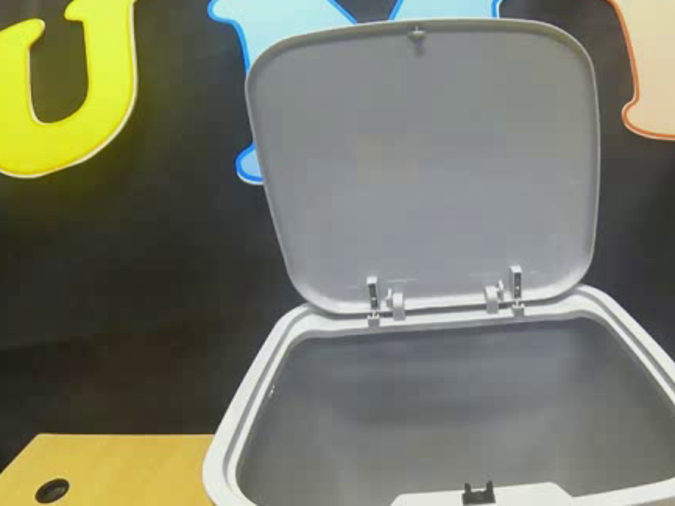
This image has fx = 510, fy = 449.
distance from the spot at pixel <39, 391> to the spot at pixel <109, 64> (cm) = 53.1
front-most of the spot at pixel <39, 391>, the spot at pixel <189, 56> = spot at pixel <189, 56>
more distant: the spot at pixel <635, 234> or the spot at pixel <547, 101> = spot at pixel <635, 234>
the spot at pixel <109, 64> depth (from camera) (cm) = 52.0
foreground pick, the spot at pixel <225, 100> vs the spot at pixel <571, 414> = spot at pixel <571, 414>
